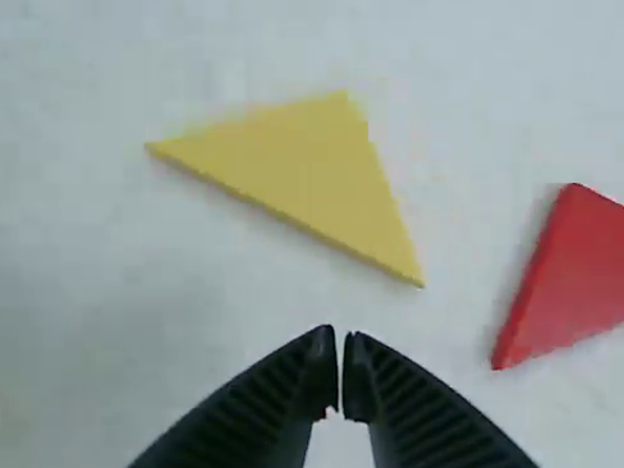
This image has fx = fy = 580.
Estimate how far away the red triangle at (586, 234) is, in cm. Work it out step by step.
True span ~ 4.9 cm
Edge pixels: (567, 184), (620, 323)
Span in pixels = sqrt((620 - 567)**2 + (323 - 184)**2) = 149 px
Depth = focal length * true span / span in pixels = 580 * 4.9 / 149 = 19.1 cm
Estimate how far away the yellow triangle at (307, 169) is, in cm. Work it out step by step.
True span ~ 4.8 cm
Edge pixels: (283, 219), (347, 92)
Span in pixels = sqrt((347 - 283)**2 + (219 - 92)**2) = 142 px
Depth = focal length * true span / span in pixels = 580 * 4.8 / 142 = 19.6 cm
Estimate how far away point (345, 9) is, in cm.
20.0
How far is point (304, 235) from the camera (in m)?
0.189
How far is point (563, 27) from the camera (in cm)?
20.6
